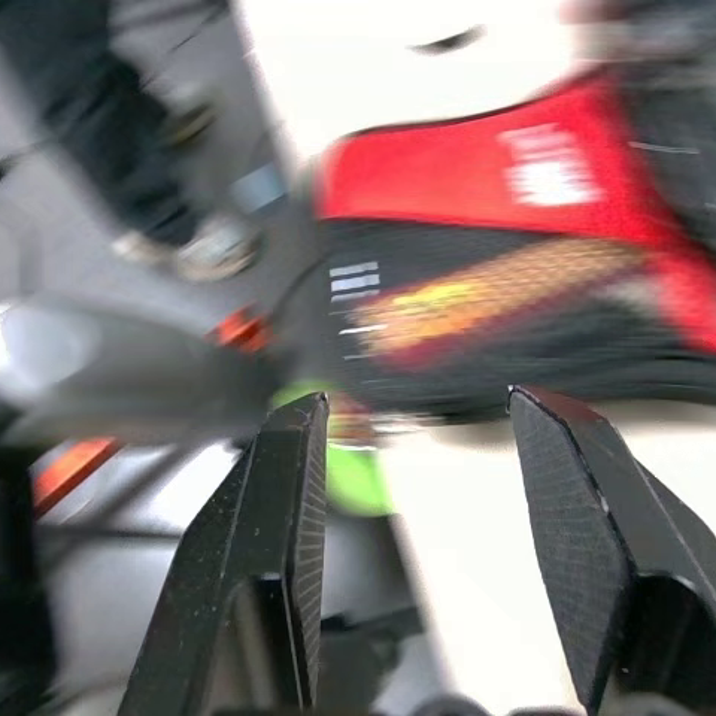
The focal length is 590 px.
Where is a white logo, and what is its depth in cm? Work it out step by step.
Position in the image: (549, 175)
Edges: (506, 173), (585, 160)
Apparent size = √((585 − 506)² + (173 − 160)²) = 80 px
True size ≈ 2.9 cm
Depth = focal length × true size / apparent size = 590 × 2.9 / 80 = 21.4 cm
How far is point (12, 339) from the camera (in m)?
0.315
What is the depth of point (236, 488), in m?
0.072
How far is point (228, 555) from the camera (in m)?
0.063
